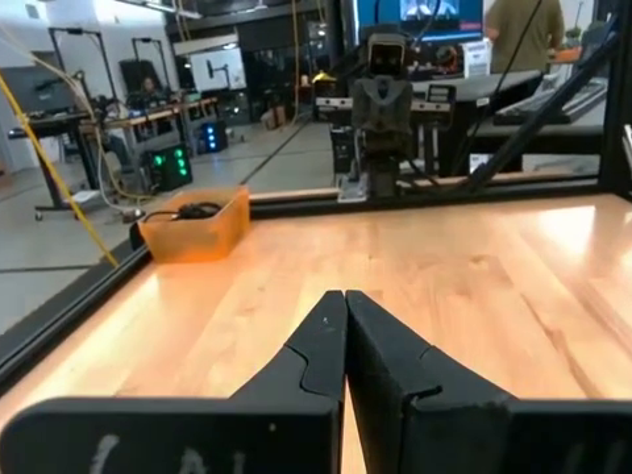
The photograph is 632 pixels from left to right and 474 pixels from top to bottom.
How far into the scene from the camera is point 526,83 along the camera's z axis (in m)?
1.244

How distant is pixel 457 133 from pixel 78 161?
4.720 meters

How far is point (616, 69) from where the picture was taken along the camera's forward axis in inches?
25.05

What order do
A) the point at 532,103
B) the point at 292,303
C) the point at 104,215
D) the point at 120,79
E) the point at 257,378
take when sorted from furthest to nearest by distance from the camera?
the point at 120,79 → the point at 104,215 → the point at 532,103 → the point at 292,303 → the point at 257,378

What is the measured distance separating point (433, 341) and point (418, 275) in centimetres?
13.4

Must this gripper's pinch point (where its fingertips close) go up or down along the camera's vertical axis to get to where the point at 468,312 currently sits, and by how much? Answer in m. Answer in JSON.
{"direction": "down", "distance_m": 0.054}

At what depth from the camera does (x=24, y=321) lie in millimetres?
2277

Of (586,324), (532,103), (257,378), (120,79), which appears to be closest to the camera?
(257,378)

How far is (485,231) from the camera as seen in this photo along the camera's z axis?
1.996 feet

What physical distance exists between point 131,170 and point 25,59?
4.877 ft

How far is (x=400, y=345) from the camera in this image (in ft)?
0.244

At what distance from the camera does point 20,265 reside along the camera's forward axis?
9.974ft

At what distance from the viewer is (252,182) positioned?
4.556 m

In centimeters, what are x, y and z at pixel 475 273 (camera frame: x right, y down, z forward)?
(18.3, 4.2, 49.5)

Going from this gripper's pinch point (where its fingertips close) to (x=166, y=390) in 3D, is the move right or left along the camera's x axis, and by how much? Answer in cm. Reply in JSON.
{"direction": "left", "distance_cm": 13.5}

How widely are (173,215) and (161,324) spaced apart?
0.266 m

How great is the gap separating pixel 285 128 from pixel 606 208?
19.299 ft

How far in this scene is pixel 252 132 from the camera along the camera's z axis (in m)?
6.161

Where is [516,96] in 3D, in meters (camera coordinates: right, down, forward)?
(0.556, -0.390, 1.199)

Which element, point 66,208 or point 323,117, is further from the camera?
point 66,208

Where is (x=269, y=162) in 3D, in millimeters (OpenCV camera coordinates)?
(-573, -901, 5167)

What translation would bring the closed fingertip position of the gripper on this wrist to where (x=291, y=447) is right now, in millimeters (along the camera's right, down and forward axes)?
(-9, -2, -74)

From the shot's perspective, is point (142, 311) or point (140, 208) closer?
point (142, 311)

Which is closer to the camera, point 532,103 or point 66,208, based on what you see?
point 532,103

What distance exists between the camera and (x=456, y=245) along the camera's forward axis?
572 mm

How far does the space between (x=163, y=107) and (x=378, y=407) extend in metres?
5.722

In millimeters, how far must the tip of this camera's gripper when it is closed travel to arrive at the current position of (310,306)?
364
